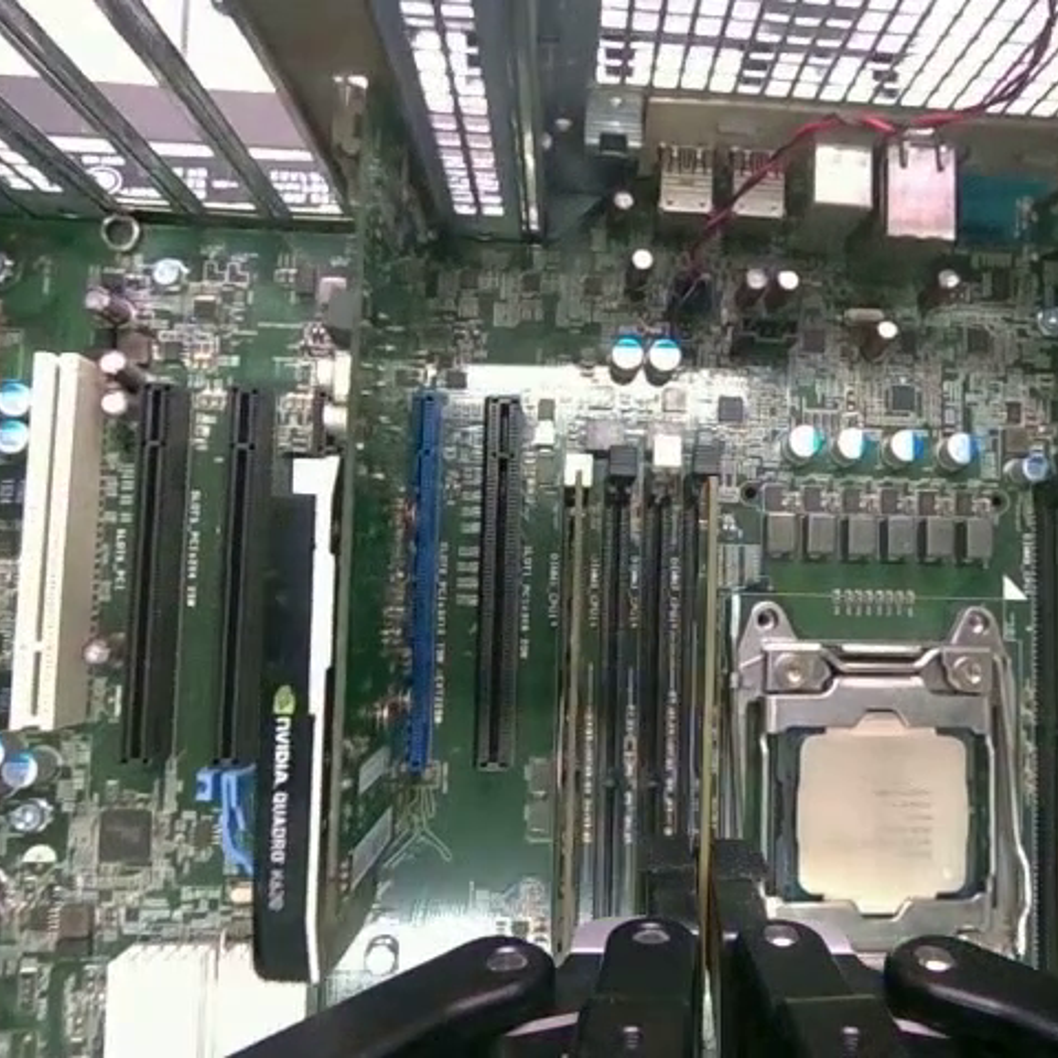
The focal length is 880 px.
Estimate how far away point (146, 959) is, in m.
0.197
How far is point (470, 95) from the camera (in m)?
0.160
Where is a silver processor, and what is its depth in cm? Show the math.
Pixel: (887, 818)
Opposite edges: (883, 717), (883, 913)
Size in the image = 913 − 717 = 196 px
Real size ≈ 4.8 cm
Distance = focal length × real size / size in the image = 880 × 4.8 / 196 = 21.6 cm
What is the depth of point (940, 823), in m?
0.216
